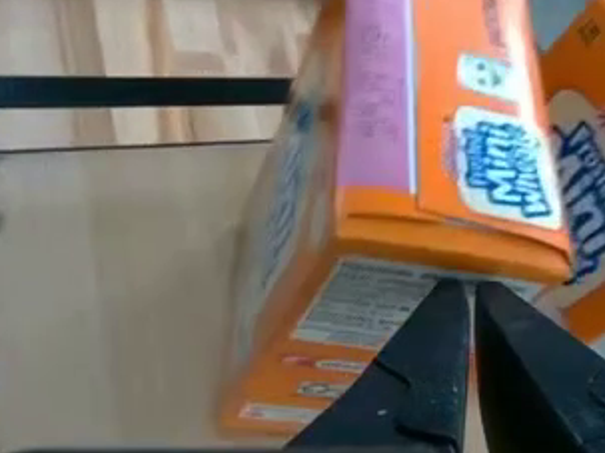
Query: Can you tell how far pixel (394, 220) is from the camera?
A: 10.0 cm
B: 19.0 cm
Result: A
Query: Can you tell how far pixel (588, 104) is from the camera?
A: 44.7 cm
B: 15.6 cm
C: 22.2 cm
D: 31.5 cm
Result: B
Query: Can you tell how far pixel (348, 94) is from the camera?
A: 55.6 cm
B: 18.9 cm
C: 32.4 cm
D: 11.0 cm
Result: D
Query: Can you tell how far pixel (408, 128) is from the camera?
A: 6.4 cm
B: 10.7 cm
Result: B
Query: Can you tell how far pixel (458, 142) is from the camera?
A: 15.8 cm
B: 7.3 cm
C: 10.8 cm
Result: C
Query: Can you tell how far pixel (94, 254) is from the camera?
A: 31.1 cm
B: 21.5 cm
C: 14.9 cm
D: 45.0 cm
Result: B
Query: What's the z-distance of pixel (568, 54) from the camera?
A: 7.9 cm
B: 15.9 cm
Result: B
